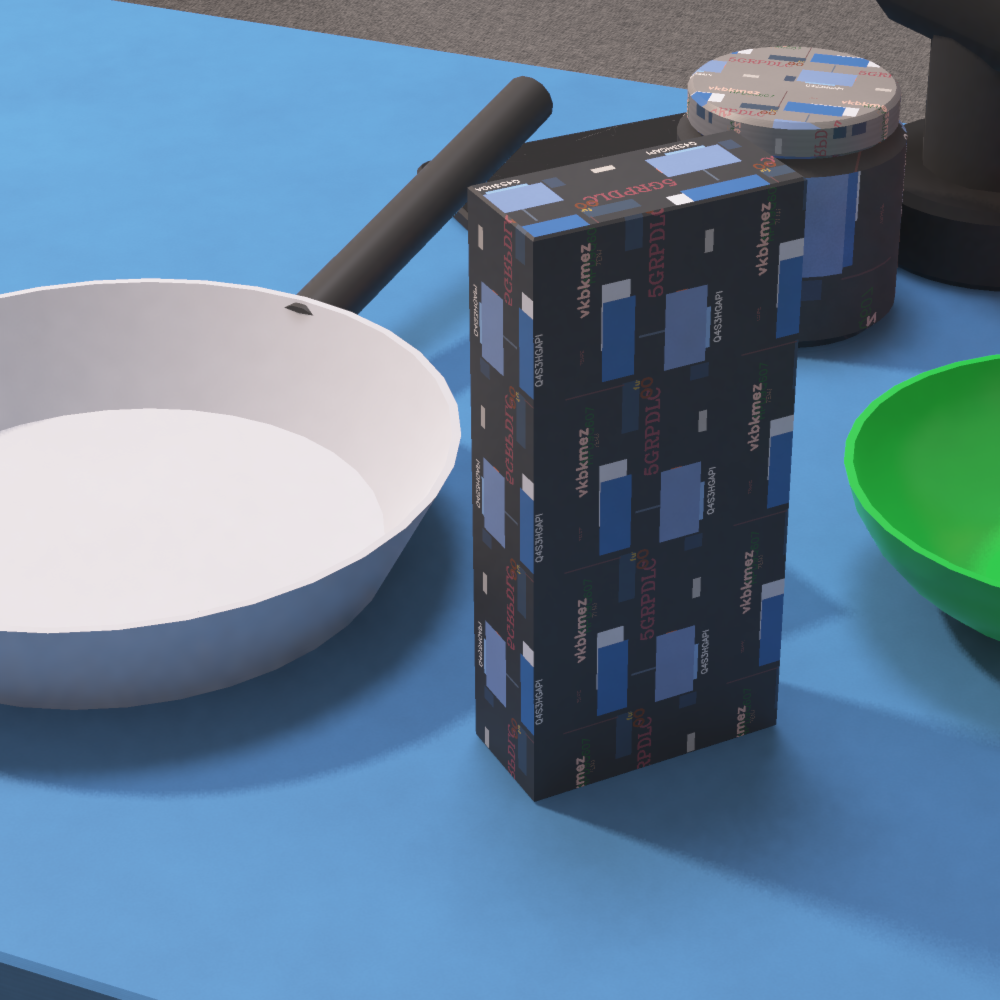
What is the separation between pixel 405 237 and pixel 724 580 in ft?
0.92

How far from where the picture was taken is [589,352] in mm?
709

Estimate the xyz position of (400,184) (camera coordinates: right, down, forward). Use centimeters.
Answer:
(-4.4, -14.1, 116.6)

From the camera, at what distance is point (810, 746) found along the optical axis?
0.80 meters

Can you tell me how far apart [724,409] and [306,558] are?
0.664 feet

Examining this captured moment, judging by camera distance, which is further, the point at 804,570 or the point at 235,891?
the point at 804,570

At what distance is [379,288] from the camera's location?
99.3 centimetres

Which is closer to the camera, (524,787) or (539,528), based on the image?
(539,528)

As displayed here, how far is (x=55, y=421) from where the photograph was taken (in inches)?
38.32

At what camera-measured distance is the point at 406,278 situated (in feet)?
3.56

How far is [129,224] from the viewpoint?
113.2 centimetres

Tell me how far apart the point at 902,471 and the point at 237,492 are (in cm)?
23.3

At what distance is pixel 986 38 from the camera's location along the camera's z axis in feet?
3.35

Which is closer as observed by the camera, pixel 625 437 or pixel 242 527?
pixel 625 437

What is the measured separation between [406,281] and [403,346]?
152mm

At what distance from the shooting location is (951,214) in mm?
1057

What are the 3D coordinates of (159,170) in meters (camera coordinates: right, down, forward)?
(-0.154, -0.149, 1.181)
